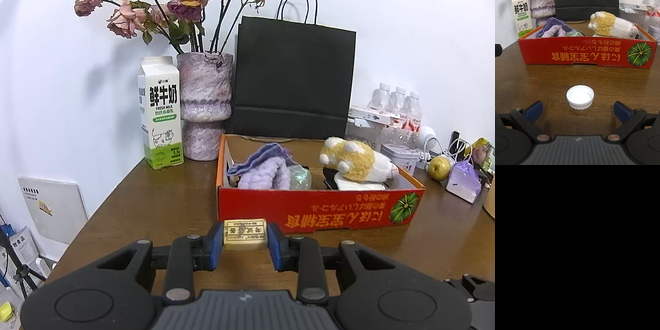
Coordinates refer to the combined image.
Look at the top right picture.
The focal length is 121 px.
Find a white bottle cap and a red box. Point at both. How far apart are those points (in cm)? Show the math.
White bottle cap: at (580, 99), depth ≈ 17.0 cm
Red box: at (587, 54), depth ≈ 26.0 cm
Offset in the image plane ≈ 8.1 cm
Depth offset = 26.0 - 17.0 = 9.0 cm
Distance = √(offset in the image plane² + depth offset²) = √(8.1² + 9.0²) = 12.1 cm
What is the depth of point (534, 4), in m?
0.42
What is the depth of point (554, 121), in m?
0.16
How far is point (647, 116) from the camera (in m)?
0.08
